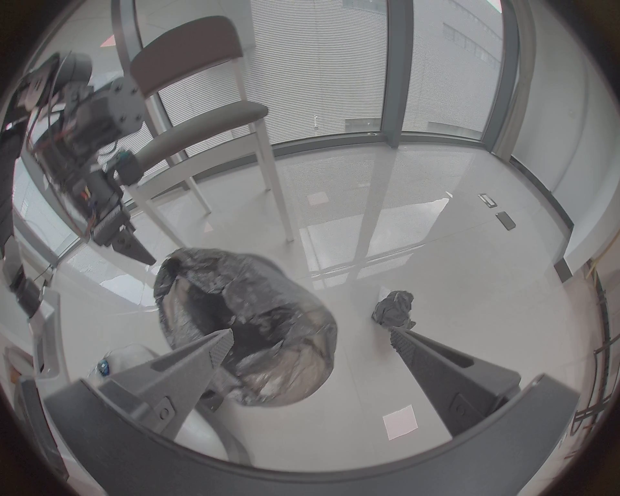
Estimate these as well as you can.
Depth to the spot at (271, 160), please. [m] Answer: Somewhere near 0.371 meters.
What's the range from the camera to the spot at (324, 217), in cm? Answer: Approximately 68.0 centimeters.
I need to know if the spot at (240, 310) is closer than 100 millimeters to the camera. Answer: No
